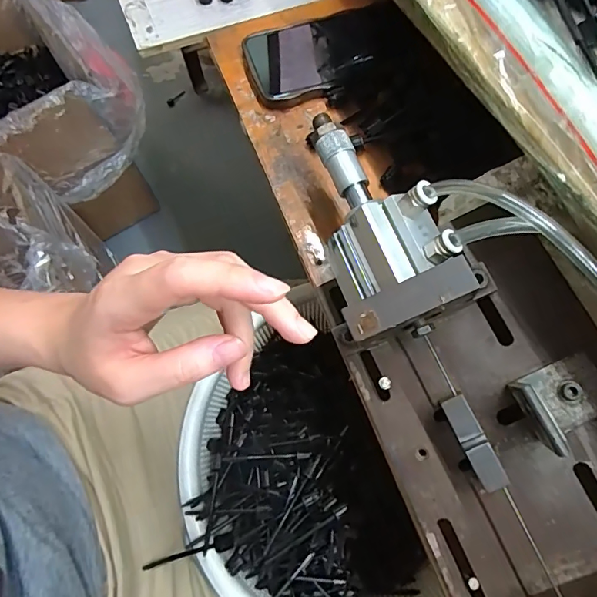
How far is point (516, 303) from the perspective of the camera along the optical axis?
288mm

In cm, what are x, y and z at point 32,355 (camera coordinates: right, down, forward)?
(-14.2, 2.8, 25.1)

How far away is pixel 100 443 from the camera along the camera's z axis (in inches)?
17.16

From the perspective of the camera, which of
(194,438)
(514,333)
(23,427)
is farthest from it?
(194,438)

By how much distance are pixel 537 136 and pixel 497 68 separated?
0.145 feet

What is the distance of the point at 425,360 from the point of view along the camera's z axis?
298mm

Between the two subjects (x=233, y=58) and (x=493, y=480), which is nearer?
(x=493, y=480)

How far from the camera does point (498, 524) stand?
27.6 centimetres

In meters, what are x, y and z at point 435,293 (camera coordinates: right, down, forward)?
(0.071, -0.005, 0.232)

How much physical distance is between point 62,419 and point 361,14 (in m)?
0.541

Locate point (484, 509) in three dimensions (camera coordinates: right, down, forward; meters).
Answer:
(0.109, 0.121, 0.279)

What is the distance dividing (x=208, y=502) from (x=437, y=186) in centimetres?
38.9

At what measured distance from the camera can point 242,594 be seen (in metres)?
0.459

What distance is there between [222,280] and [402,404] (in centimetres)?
17.3

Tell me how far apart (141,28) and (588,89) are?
0.389 meters

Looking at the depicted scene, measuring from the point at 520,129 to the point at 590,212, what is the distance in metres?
0.055

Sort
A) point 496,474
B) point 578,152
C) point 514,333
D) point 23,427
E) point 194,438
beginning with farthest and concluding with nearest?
1. point 194,438
2. point 23,427
3. point 514,333
4. point 496,474
5. point 578,152

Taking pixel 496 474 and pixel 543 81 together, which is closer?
pixel 543 81

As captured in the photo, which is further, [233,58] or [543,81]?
[233,58]

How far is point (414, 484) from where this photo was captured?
0.952ft

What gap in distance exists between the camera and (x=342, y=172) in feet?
0.950

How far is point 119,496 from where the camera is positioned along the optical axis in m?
0.429

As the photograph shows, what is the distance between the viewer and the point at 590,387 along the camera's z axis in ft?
0.869
